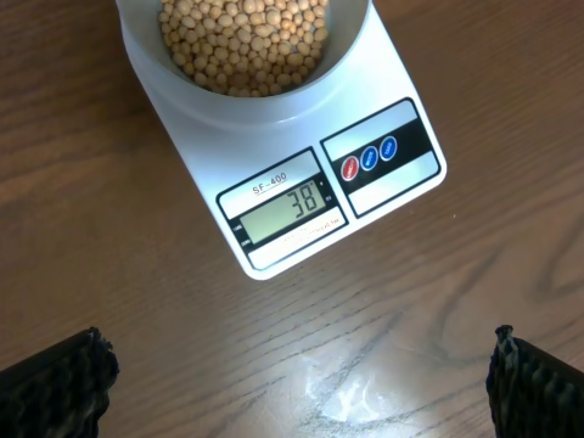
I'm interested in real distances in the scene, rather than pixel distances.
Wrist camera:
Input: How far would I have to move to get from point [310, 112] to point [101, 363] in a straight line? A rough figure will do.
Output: 19 cm
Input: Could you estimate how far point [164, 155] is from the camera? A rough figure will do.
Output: 26 cm
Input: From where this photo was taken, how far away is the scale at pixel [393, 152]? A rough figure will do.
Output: 25 cm
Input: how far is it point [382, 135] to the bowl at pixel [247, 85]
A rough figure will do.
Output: 9 cm
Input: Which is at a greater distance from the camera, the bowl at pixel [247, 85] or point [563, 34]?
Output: Point [563, 34]
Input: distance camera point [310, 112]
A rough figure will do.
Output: 24 cm
